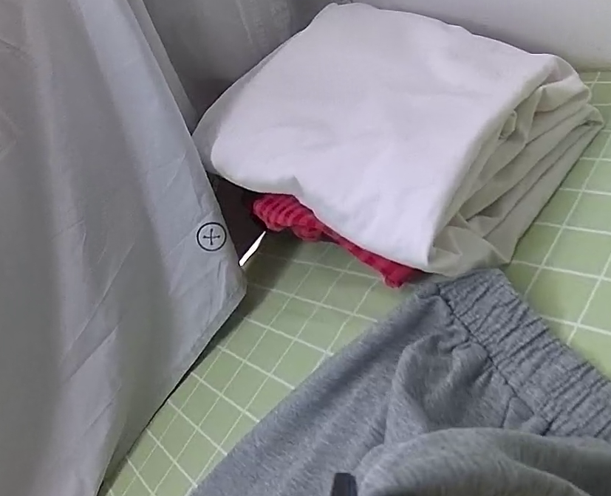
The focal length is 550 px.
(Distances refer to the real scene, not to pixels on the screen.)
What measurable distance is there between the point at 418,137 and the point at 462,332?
0.131 meters

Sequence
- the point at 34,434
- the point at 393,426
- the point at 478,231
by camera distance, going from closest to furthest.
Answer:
the point at 393,426
the point at 478,231
the point at 34,434

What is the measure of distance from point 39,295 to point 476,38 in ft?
1.489

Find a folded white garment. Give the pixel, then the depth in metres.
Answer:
(391, 146), 0.360 metres

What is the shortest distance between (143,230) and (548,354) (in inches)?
14.79

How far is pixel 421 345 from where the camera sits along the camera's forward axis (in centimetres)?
32.4

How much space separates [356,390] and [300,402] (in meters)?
0.048

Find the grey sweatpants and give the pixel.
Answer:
(450, 426)

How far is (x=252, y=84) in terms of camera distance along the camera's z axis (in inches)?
20.48

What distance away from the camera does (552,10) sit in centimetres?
44.4

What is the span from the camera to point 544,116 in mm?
380

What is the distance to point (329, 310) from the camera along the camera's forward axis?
0.465m

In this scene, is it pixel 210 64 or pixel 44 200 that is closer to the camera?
pixel 44 200

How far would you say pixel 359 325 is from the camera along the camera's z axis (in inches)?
16.79

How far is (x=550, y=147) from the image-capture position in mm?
382

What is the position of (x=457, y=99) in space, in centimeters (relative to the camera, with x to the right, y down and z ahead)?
(10.8, -11.2, 38.4)

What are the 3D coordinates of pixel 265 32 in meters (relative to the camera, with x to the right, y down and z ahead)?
(-0.048, -0.240, 0.579)

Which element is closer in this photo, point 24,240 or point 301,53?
point 24,240

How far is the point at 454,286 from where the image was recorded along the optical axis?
34.8 cm
